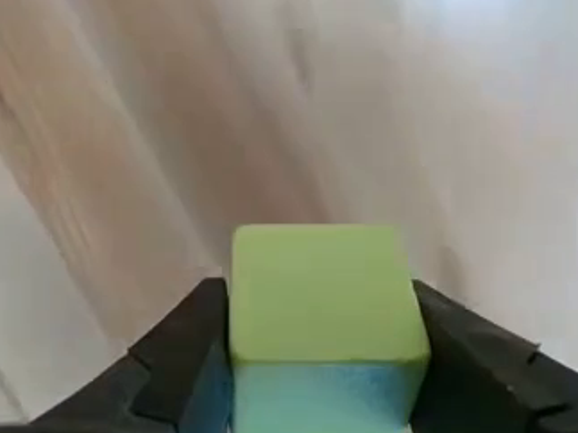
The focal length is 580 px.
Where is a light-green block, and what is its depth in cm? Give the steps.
Position in the image: (323, 301)
Edges: (233, 373), (425, 373)
Span in pixels = 425 − 233 = 192 px
Real span ≈ 2.8 cm
Distance from the camera = focal length × real span / span in pixels = 580 × 2.8 / 192 = 8.5 cm
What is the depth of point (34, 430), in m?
0.04
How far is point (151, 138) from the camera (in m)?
0.16
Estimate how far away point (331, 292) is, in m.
0.09
